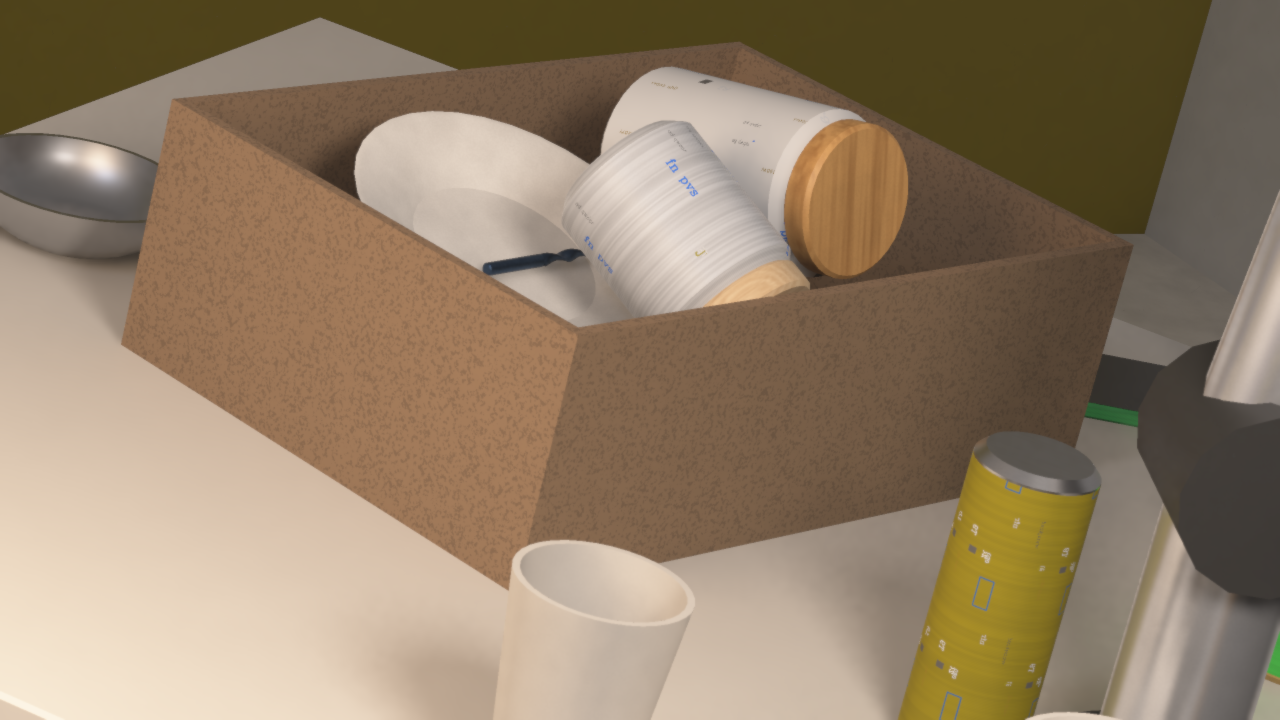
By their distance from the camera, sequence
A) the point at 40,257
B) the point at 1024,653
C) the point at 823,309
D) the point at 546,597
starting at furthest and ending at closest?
the point at 40,257 → the point at 823,309 → the point at 1024,653 → the point at 546,597

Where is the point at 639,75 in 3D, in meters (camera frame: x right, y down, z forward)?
(0.000, -0.139, 2.325)

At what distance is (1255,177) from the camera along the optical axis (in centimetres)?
545.8

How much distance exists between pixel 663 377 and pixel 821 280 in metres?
0.360

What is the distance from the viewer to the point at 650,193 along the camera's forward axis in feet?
6.753

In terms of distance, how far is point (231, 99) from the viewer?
212.4cm

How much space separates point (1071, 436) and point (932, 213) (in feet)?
0.431

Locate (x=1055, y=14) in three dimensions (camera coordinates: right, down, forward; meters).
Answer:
(0.473, -0.393, 5.402)

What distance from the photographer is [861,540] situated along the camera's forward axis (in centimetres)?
213.7

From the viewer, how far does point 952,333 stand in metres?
2.150

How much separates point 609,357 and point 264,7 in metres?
2.915

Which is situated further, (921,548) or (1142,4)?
(1142,4)

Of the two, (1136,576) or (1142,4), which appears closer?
(1136,576)

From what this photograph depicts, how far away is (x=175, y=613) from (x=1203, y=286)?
3694 millimetres

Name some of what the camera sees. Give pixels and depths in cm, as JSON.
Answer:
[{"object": "jar", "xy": [787, 163], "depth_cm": 212.4}]

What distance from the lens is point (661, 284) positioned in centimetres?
205.4

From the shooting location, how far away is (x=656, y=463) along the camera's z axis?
6.657ft

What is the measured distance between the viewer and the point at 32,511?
196.1cm
